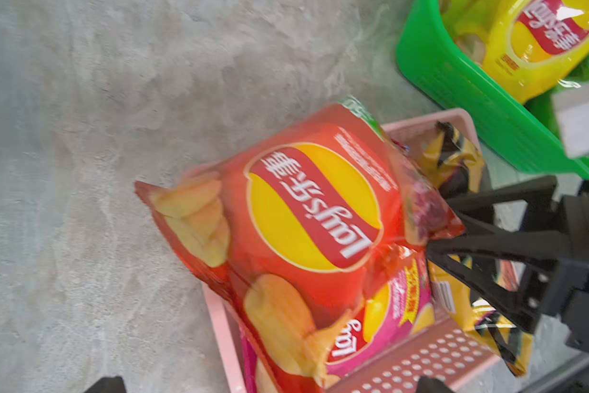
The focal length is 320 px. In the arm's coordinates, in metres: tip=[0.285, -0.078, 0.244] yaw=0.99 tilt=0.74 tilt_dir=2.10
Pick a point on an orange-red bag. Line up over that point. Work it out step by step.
Orange-red bag: at (295, 224)
Going straight down, the gripper lands at: (183, 306)
Offset right in the picture: about 0.037 m
Offset up in the picture: about 0.054 m
Picture right, in the arm's axes = (cos(yaw), sin(yaw)) = (cos(0.99), sin(0.99)) = (0.549, 0.836)
Picture up, in the arm's axes = (-sin(yaw), cos(yaw)) = (-0.836, 0.549)
Move = offset right * picture right + offset up * picture up = 0.037 * (0.549, 0.836) + 0.054 * (-0.836, 0.549) = (-0.025, 0.061) m
New position = tip + move = (0.285, -0.078) + (-0.025, 0.061) = (0.260, -0.017) m
Distance to move = sqrt((-0.025)^2 + 0.061^2) = 0.066 m
Lined up already (within 0.02 m)? 0.066 >= 0.02, so no
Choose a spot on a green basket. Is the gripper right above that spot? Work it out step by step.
Green basket: at (438, 69)
Going straight down, the gripper lands at: (183, 306)
Offset right in the picture: about 0.284 m
Offset up in the picture: about 0.256 m
Picture right, in the arm's axes = (cos(yaw), sin(yaw)) = (cos(0.99), sin(0.99)) = (0.549, 0.836)
Picture up, in the arm's axes = (-sin(yaw), cos(yaw)) = (-0.836, 0.549)
Move = offset right * picture right + offset up * picture up = 0.284 * (0.549, 0.836) + 0.256 * (-0.836, 0.549) = (-0.058, 0.378) m
New position = tip + move = (0.285, -0.078) + (-0.058, 0.378) = (0.227, 0.300) m
Distance to move = sqrt((-0.058)^2 + 0.378^2) = 0.382 m
Lined up (within 0.02 m)? 0.382 >= 0.02, so no
